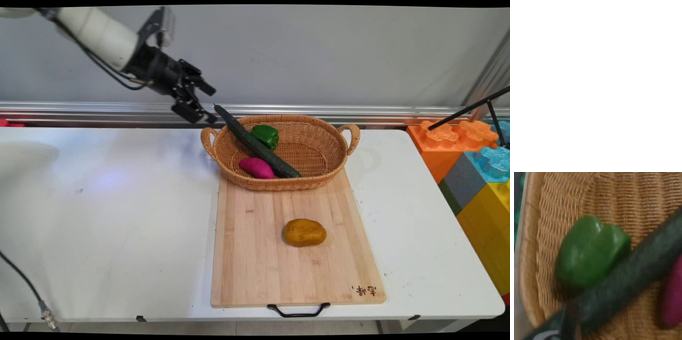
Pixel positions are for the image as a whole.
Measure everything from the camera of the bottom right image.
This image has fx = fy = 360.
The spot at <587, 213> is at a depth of 46.2cm.
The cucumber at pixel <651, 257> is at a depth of 35.6cm.
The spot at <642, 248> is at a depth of 35.9cm.
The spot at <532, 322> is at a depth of 34.7cm.
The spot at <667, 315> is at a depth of 37.0cm.
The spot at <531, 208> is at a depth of 40.0cm.
